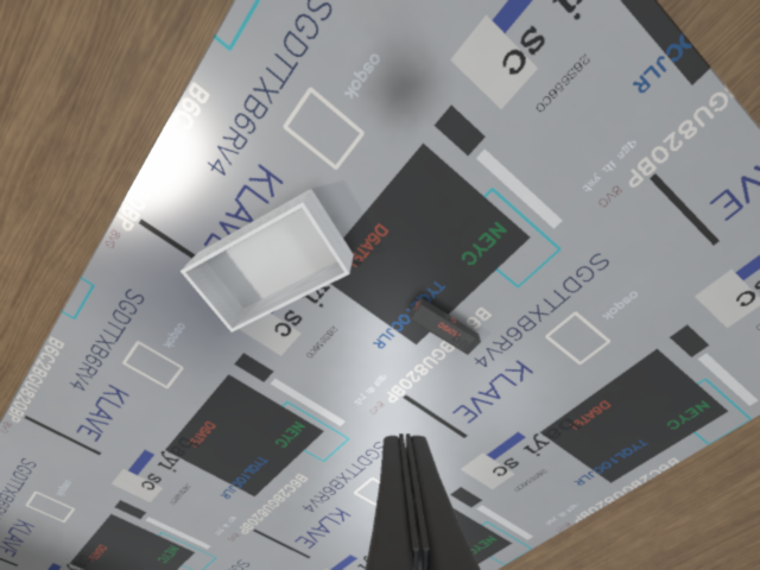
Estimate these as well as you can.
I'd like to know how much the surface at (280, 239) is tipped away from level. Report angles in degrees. 0°
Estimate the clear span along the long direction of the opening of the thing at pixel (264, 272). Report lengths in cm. 11.9 cm
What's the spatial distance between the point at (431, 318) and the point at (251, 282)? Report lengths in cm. 17.2 cm
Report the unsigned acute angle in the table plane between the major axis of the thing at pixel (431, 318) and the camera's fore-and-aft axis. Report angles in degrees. 59°
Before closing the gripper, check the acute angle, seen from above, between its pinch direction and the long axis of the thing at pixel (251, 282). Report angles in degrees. 30°
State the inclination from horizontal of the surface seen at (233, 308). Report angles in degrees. 90°
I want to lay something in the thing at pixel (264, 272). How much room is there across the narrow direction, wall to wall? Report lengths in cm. 6.4 cm
